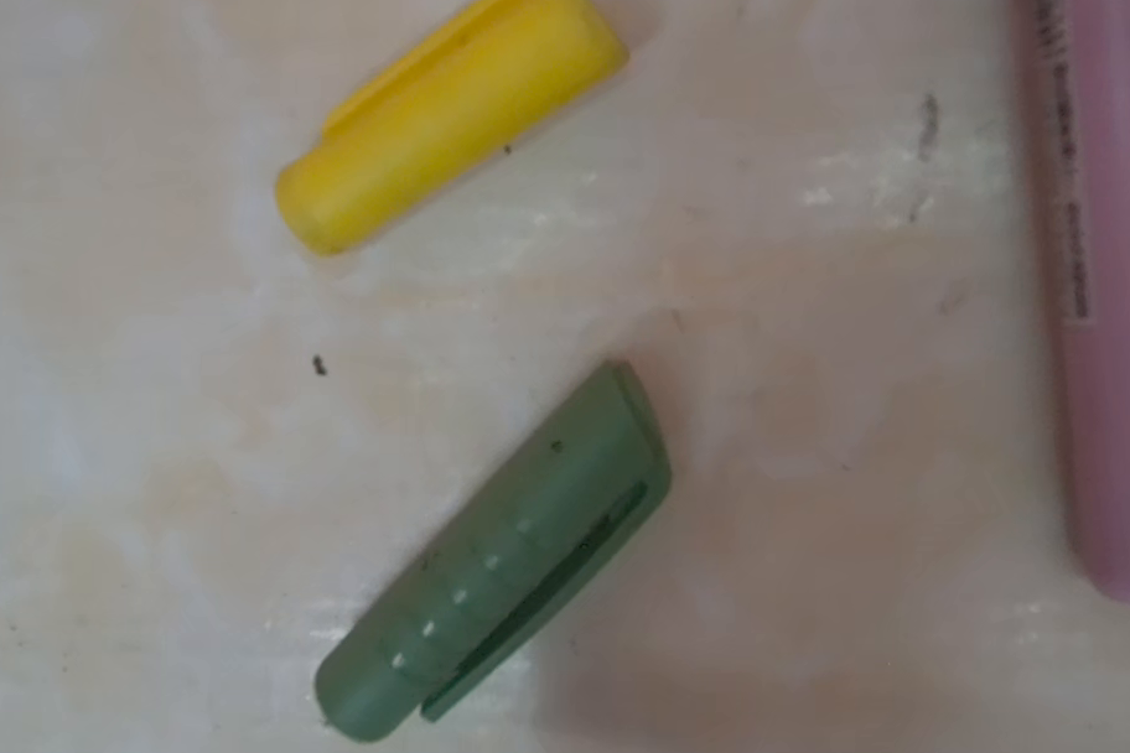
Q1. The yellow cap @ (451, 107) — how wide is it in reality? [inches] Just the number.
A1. 0.6

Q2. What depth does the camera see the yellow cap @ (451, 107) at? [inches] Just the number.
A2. 3.5

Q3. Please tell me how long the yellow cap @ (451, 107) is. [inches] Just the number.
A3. 1.6

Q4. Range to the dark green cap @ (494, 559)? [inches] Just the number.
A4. 4.0

